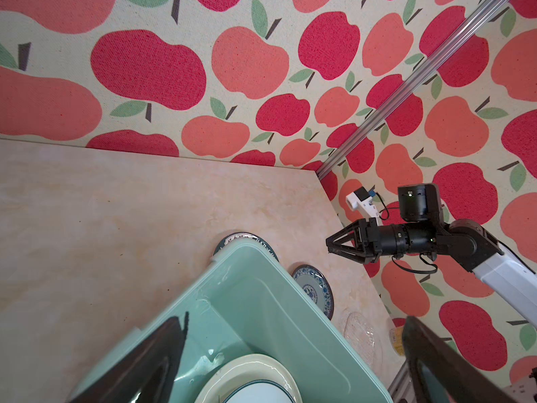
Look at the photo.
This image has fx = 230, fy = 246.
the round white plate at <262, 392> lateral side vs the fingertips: left
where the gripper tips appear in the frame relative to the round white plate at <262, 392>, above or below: above
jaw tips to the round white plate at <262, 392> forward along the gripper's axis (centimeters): 14
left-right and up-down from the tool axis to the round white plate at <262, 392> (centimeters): 5 to the left, then 35 down
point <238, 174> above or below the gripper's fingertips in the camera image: above
